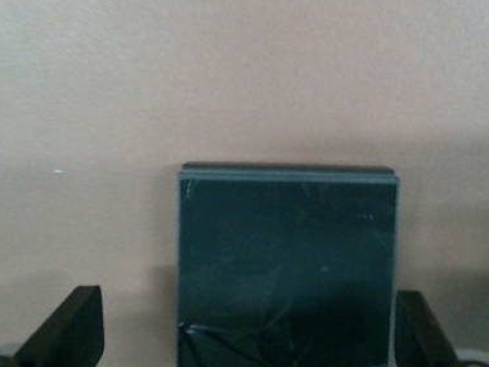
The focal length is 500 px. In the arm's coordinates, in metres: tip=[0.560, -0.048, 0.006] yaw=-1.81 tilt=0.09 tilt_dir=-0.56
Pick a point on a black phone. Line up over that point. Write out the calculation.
Black phone: at (286, 287)
Where the gripper would land: (253, 301)
Offset right in the picture: about 0.011 m
Offset up in the picture: about 0.006 m
Picture right, in the arm's axes = (cos(yaw), sin(yaw)) = (cos(-1.81), sin(-1.81)) = (-0.237, -0.972)
Picture up, in the arm's axes = (-sin(yaw), cos(yaw)) = (0.972, -0.237)
Move = offset right * picture right + offset up * picture up = 0.011 * (-0.237, -0.972) + 0.006 * (0.972, -0.237) = (0.003, -0.012) m
Target = tip + move = (0.560, -0.048) + (0.003, -0.012) = (0.563, -0.060) m
Distance to move = sqrt(0.003^2 + (-0.012)^2) = 0.012 m
Lined up to begin with (within 0.02 m)? 0.012 < 0.02, so yes
